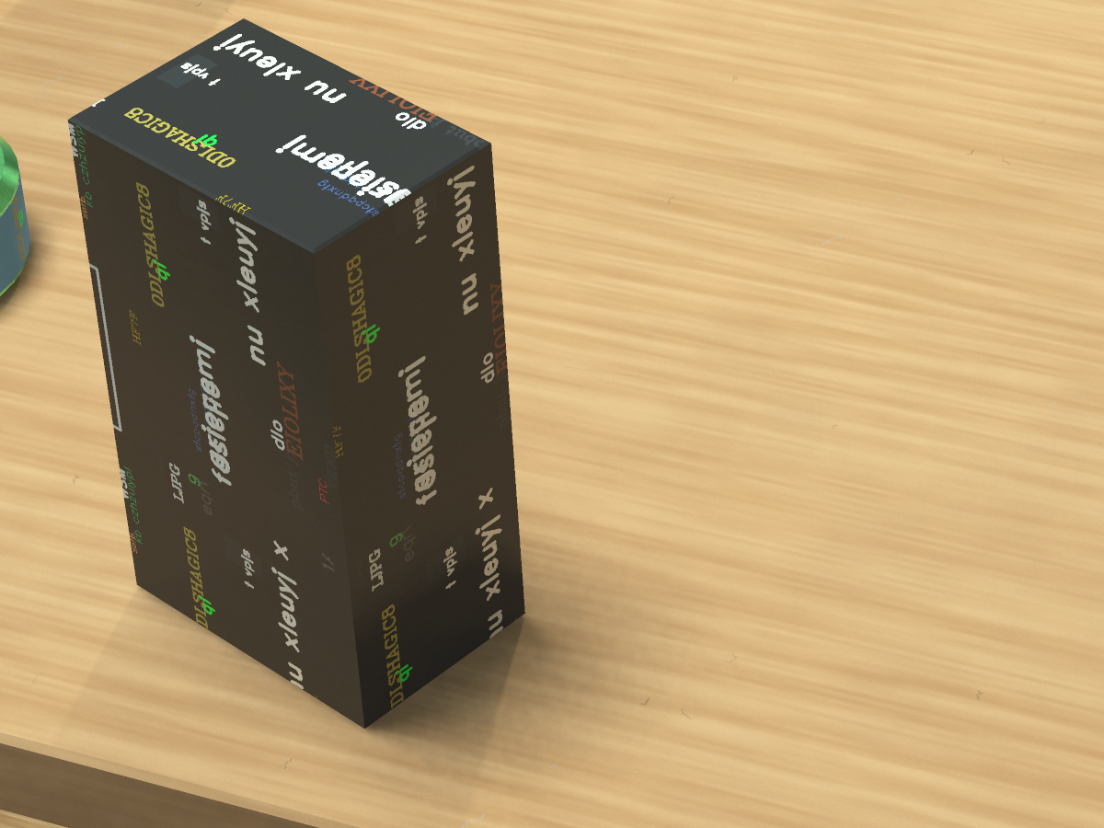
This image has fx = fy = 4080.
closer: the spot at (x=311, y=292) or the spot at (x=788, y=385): spot at (x=311, y=292)
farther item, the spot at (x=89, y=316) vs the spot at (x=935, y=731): spot at (x=89, y=316)
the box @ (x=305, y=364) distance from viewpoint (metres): 1.030
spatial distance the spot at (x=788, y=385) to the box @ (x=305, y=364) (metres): 0.224
